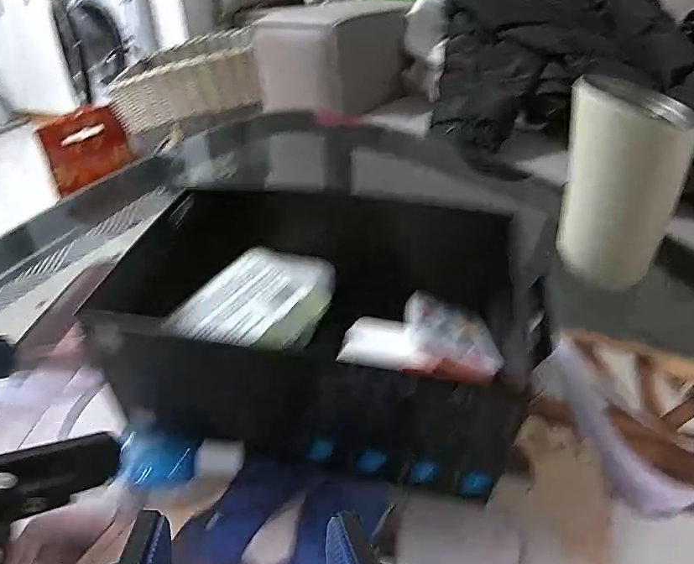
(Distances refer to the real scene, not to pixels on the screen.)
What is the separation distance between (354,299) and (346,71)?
651mm

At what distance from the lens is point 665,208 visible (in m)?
0.285

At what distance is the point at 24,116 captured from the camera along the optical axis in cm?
244.0

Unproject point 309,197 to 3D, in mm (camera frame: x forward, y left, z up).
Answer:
(265, 18, 44)

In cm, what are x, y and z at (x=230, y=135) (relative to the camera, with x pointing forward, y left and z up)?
(58.2, 12.9, 17.6)

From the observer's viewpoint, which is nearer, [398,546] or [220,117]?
[398,546]

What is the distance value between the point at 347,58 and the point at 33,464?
82.5 centimetres

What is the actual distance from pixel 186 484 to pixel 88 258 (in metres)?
0.230

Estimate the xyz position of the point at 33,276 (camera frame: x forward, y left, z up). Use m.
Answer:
(0.351, 0.241, 0.015)

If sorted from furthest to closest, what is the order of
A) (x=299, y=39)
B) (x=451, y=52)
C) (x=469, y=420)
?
(x=451, y=52) → (x=299, y=39) → (x=469, y=420)

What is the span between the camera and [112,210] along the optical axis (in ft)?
1.424

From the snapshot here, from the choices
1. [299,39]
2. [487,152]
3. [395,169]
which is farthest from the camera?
[299,39]

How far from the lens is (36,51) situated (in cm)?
197.0

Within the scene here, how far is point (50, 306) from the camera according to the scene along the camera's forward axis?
0.313m

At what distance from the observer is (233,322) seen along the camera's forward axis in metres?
0.228

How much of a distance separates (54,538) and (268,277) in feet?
0.522

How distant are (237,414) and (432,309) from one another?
0.118 meters

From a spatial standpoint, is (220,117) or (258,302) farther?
(220,117)

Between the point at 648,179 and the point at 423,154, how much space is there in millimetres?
274

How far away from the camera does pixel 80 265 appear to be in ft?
1.165

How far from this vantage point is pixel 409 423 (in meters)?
0.177

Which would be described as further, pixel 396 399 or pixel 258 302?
pixel 258 302

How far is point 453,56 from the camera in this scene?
2.792ft
